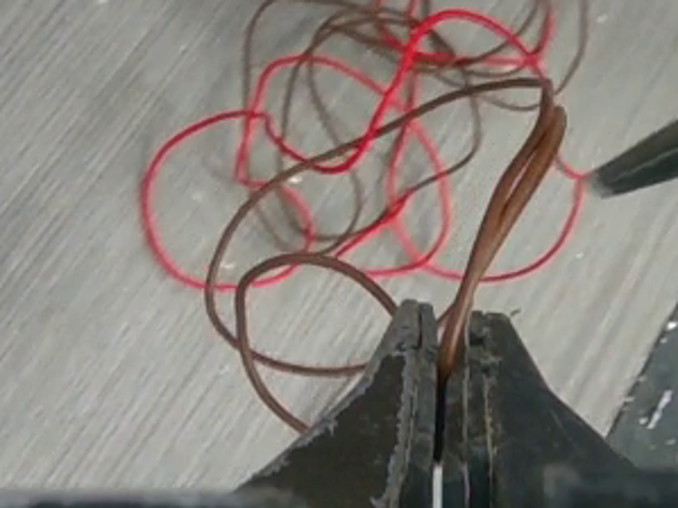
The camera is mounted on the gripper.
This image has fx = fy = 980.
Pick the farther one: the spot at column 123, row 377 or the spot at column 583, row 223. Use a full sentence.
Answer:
Out of the spot at column 123, row 377 and the spot at column 583, row 223, the one further from the camera is the spot at column 583, row 223.
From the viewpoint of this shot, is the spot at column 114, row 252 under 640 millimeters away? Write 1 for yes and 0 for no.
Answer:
1
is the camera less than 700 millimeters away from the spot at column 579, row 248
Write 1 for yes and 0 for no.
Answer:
1
